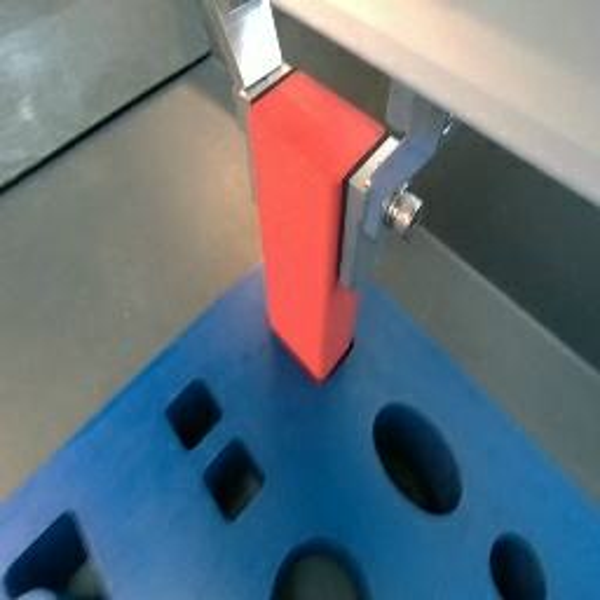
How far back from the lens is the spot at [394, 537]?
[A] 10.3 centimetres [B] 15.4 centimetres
[B] 15.4 centimetres

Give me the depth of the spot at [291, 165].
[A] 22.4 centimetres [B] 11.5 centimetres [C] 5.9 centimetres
[B] 11.5 centimetres

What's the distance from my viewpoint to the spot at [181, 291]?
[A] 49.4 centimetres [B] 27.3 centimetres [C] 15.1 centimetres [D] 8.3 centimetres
[B] 27.3 centimetres

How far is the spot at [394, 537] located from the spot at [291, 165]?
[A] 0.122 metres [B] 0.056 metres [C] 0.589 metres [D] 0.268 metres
[A] 0.122 metres

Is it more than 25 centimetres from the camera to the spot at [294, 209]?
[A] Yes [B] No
[B] No

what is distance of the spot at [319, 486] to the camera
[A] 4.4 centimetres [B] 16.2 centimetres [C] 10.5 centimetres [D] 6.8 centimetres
[B] 16.2 centimetres

